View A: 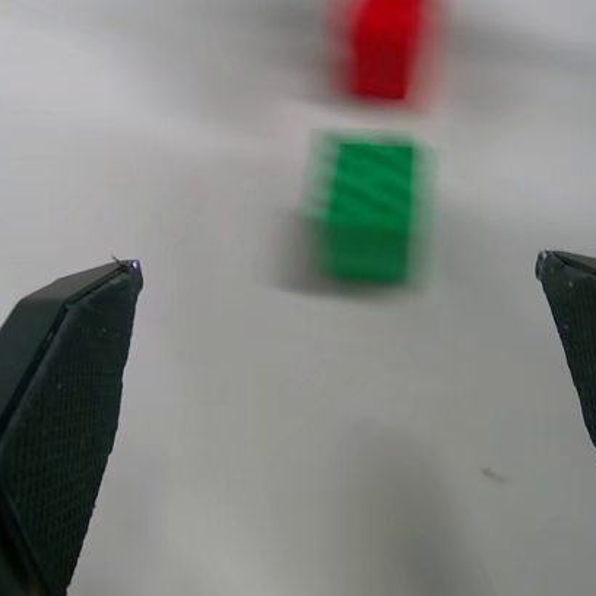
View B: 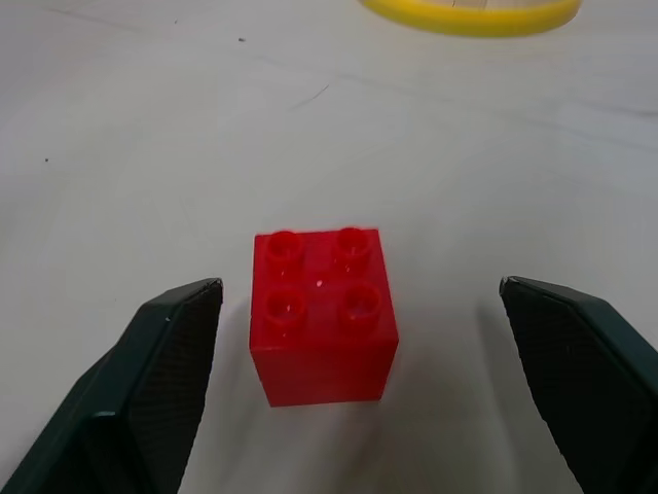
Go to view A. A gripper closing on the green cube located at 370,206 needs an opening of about 2.7 cm.
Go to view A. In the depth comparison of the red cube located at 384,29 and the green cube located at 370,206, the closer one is the green cube.
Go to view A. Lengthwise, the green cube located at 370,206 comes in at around 4.4 cm.
